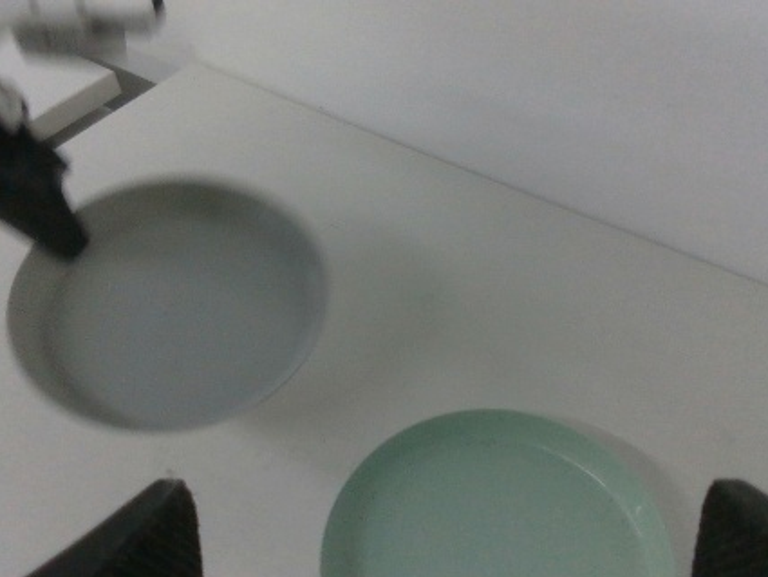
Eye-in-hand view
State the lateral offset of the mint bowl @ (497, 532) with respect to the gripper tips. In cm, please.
right 4.6

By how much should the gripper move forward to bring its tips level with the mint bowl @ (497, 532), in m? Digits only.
0.295

